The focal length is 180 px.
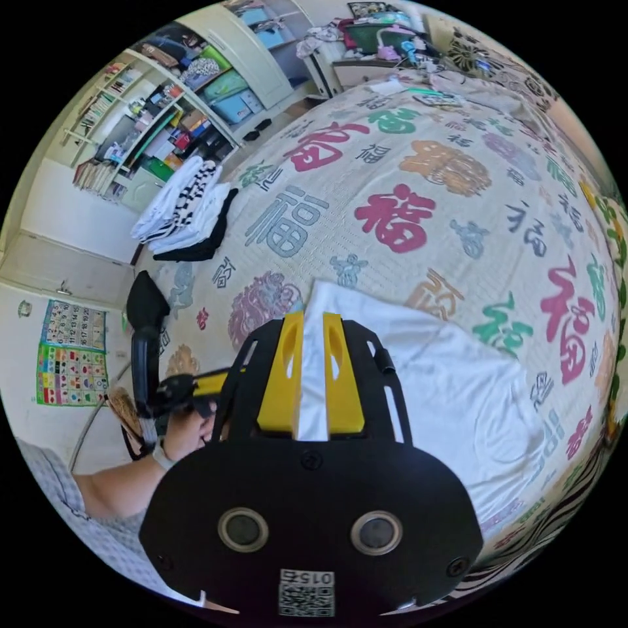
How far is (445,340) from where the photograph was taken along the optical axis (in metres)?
0.207

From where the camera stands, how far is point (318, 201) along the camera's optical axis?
0.308 metres

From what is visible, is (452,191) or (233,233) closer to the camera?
(452,191)

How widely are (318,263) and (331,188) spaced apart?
0.165 meters

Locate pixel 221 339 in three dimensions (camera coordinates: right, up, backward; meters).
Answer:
(-0.186, -0.044, -0.348)

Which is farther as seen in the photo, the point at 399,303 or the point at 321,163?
the point at 321,163

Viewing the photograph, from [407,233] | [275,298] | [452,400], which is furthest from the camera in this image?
[275,298]

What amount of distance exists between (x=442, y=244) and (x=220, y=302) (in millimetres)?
422

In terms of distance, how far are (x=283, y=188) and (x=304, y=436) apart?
49.0cm

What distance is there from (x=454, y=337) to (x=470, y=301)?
0.058 metres

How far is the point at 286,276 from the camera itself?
30.8cm

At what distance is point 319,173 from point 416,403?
1.492 feet

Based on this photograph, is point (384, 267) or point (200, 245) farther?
point (200, 245)

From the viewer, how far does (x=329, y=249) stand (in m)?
0.287

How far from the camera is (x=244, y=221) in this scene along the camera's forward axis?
369mm

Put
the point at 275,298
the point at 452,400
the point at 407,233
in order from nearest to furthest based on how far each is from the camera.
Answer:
the point at 452,400, the point at 407,233, the point at 275,298

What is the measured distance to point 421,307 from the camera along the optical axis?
22.5cm

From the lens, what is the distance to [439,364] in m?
0.206

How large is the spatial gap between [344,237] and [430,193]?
17.9 cm

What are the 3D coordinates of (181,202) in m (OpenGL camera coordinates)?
(-0.305, 0.270, -0.312)

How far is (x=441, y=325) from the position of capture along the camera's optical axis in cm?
21.1

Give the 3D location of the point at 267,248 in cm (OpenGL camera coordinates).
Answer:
(-8.5, 13.5, -33.3)

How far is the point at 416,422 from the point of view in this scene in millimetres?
206
